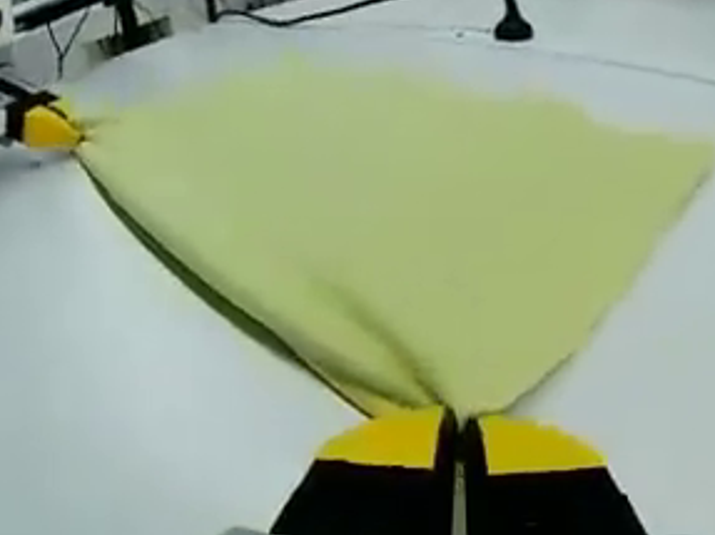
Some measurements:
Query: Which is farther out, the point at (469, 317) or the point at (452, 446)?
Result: point at (469, 317)
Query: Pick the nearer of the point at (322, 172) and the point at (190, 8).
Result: point at (322, 172)
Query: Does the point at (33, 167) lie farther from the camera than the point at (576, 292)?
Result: yep
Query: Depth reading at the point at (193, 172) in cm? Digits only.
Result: 28.0
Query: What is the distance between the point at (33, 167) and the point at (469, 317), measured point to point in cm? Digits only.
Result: 35.9
